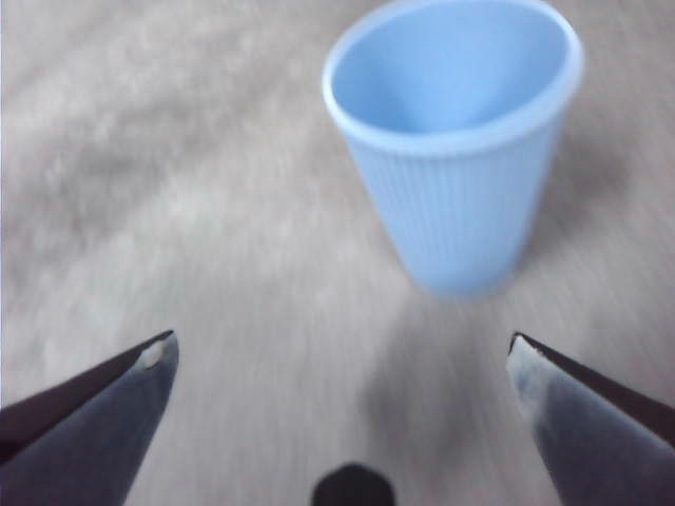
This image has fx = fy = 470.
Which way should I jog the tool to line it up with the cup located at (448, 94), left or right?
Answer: right
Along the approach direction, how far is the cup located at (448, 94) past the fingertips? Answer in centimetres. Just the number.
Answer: 10.3
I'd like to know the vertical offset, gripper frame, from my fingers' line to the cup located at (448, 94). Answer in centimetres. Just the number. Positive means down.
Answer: -6.1
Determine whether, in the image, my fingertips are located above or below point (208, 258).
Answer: below
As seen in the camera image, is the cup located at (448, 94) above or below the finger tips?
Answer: above
